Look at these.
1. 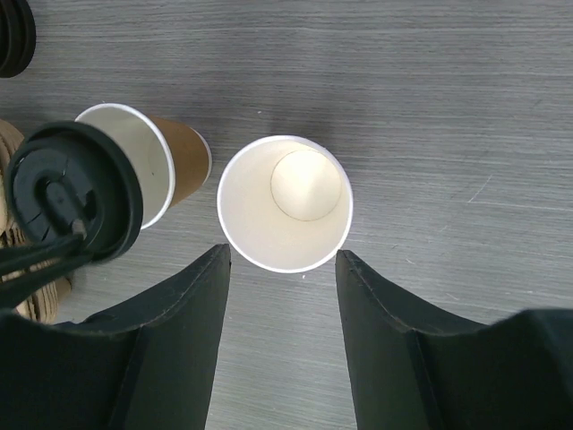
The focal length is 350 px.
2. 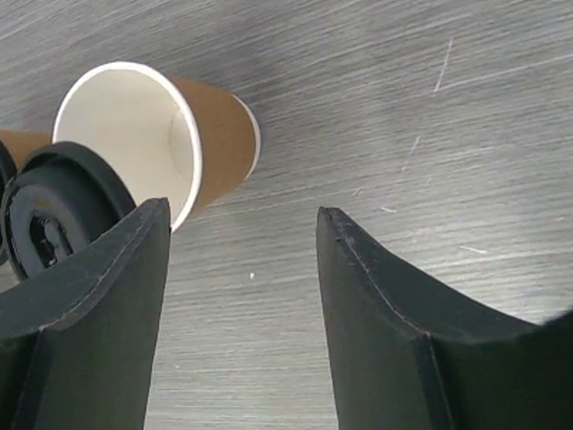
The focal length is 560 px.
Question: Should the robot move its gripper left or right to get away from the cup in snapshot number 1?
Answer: Right

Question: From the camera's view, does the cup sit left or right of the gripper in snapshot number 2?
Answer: Left

